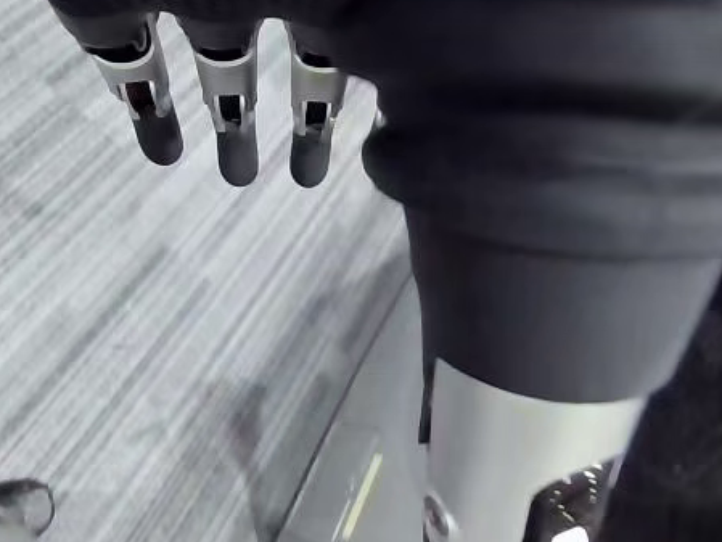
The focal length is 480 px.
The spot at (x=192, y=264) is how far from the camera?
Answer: 61.5 cm
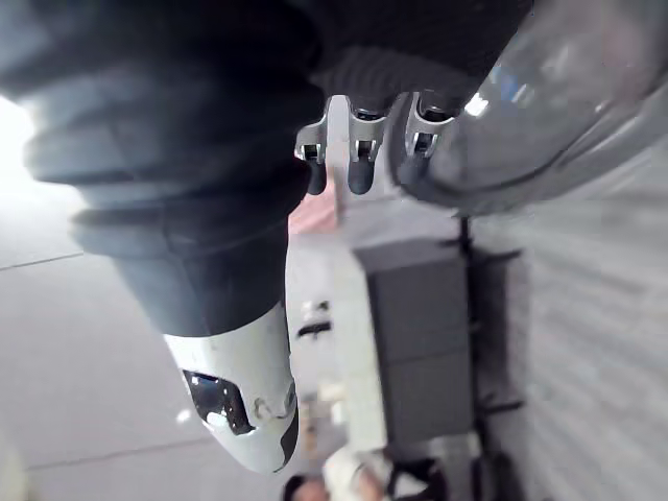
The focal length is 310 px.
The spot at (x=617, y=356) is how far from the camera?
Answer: 77.8 cm
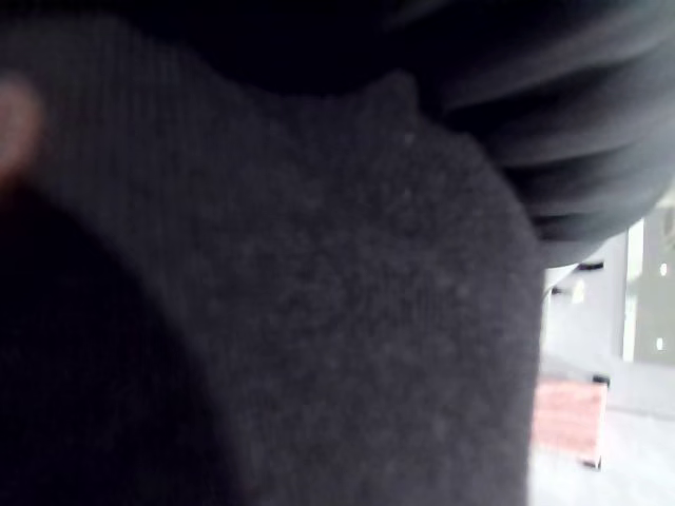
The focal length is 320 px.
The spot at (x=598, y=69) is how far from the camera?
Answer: 6.0 cm
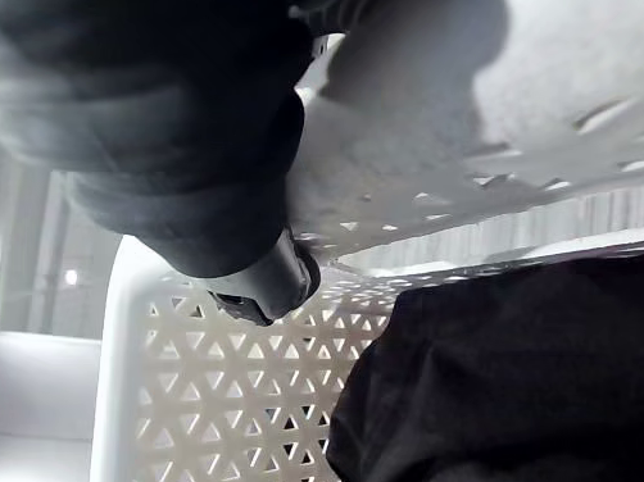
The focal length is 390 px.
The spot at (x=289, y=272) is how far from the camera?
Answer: 9.1 cm
